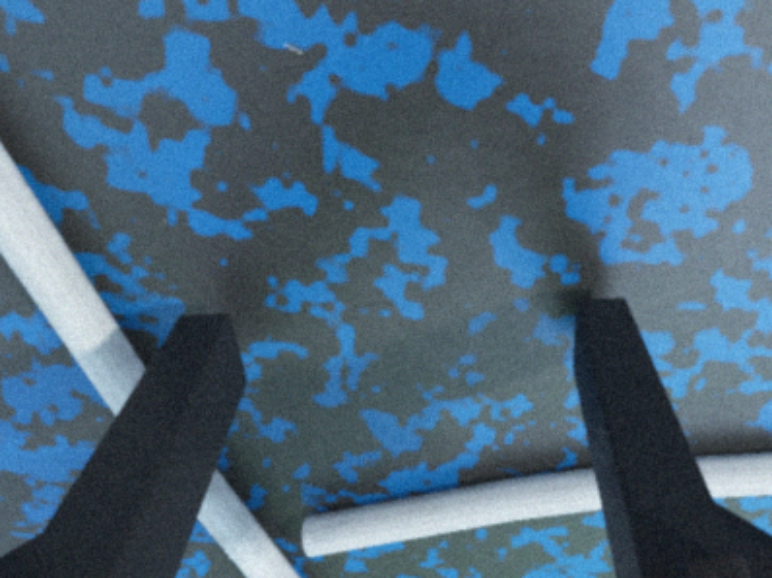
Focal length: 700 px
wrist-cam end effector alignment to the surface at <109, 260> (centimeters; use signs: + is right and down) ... [-4.1, -1.2]
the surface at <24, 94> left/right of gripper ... left
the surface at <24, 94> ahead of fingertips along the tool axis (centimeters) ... 0.5
